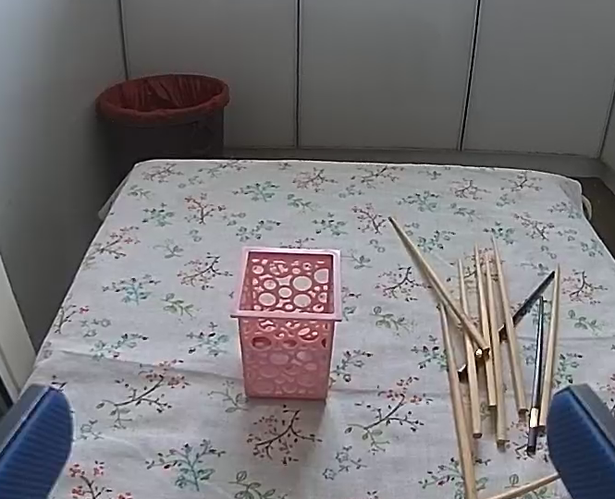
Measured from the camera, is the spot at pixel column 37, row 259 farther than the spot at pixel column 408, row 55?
no
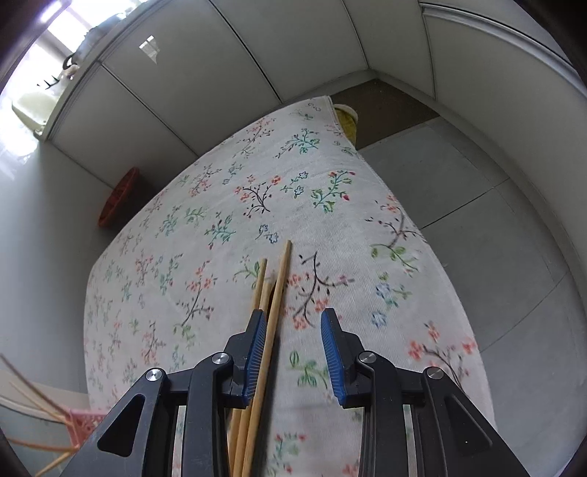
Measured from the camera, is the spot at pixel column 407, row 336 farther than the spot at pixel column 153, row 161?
no
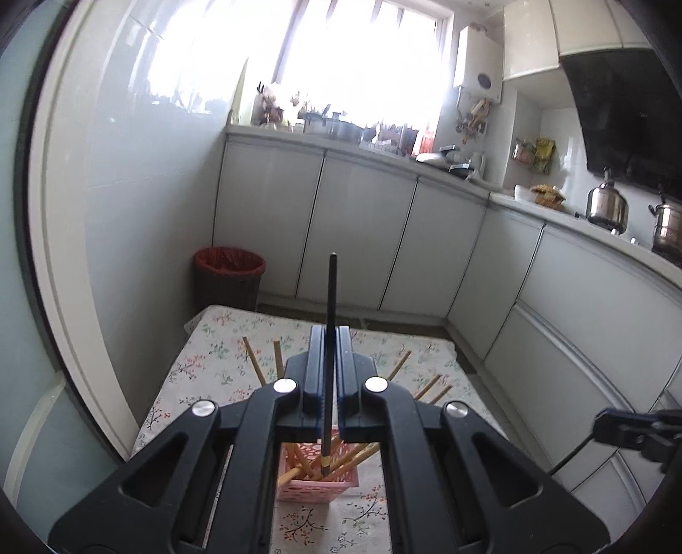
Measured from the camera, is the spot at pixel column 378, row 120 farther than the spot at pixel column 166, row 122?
yes
